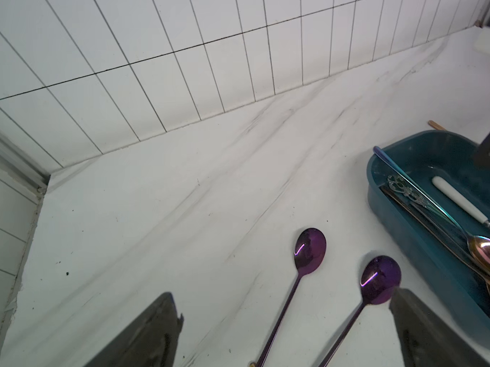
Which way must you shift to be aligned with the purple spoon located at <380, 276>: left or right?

right

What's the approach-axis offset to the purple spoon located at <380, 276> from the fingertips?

12.5 cm

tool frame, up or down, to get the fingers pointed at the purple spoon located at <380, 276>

down

